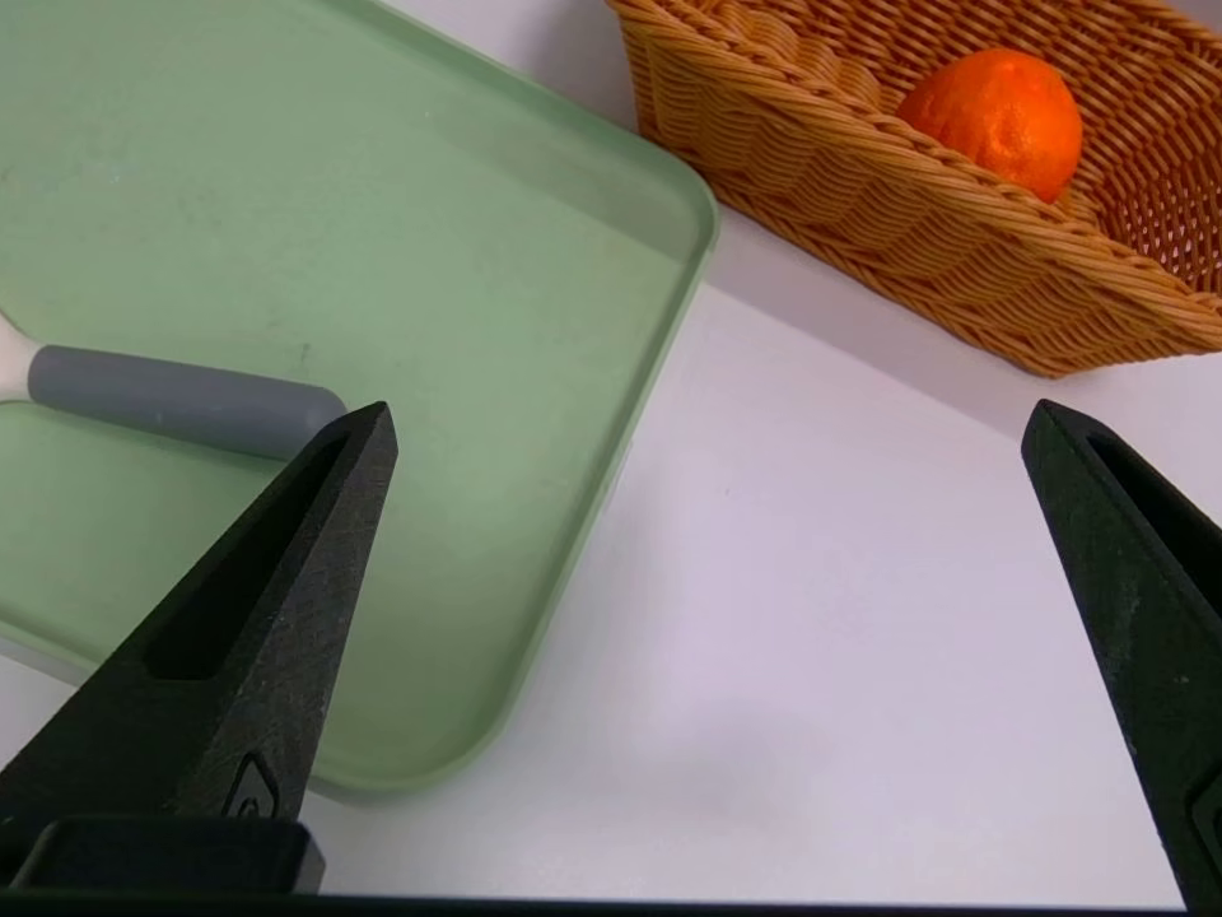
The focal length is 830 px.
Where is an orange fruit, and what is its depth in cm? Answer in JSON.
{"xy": [993, 106], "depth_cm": 31.2}
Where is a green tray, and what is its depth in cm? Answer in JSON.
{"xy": [247, 186], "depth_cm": 29.2}
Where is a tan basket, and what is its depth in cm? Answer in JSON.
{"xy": [1152, 269], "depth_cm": 28.2}
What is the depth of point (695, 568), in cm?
28.0
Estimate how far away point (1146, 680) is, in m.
0.088
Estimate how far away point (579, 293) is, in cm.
31.3
